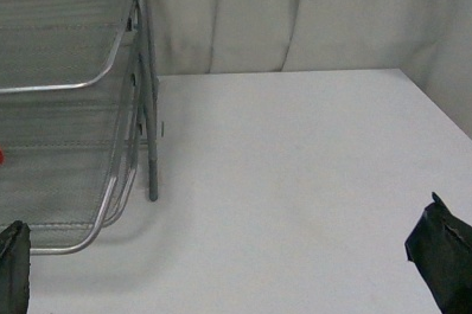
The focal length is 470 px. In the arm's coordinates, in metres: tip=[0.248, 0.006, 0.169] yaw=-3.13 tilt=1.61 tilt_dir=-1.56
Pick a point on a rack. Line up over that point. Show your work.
Rack: at (89, 236)
Going straight down, the gripper lands: below the image
Error right in the image ~ -0.064 m
Error up in the image ~ 0.166 m
Image right, in the arm's axes = (cos(yaw), sin(yaw)) = (cos(-3.13), sin(-3.13)) = (-1.000, -0.012)
Image up, in the arm's axes = (-sin(yaw), cos(yaw)) = (0.012, -1.000)
Move = error right * image right + error up * image up = -0.064 * (-1.000, -0.012) + 0.166 * (0.012, -1.000) = (0.066, -0.165) m
Target = tip + move = (0.248, 0.006) + (0.066, -0.165) = (0.314, -0.159) m
Distance to move = sqrt(0.066**2 + (-0.165)**2) = 0.178 m
Lined up before moving (within 0.02 m)? 0.178 >= 0.02, so no
